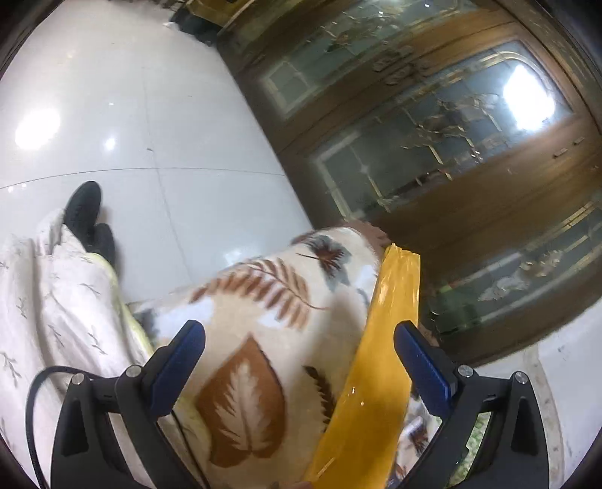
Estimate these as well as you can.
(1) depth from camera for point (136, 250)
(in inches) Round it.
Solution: Around 21in
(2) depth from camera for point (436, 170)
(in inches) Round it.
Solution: Around 35in
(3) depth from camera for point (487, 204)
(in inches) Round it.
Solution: Around 31in
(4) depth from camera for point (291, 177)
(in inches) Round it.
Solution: Around 52in
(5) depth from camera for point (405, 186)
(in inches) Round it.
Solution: Around 39in
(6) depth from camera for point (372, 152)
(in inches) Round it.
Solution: Around 41in
